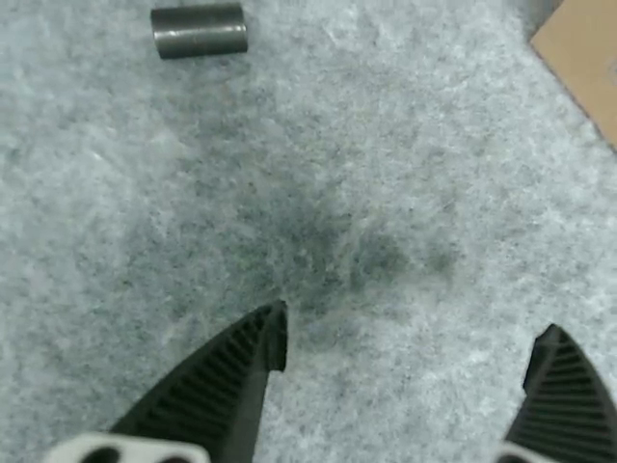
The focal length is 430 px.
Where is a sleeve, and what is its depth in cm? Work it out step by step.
Pixel: (200, 29)
Edge pixels: (153, 34), (246, 26)
Size in the image = sqrt((246 - 153)**2 + (34 - 26)**2) = 93 px
Physical size ~ 3.4 cm
Distance = focal length * physical size / size in the image = 430 * 3.4 / 93 = 15.7 cm
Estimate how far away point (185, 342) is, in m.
0.147
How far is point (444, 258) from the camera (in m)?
0.166
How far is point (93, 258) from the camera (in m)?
0.149
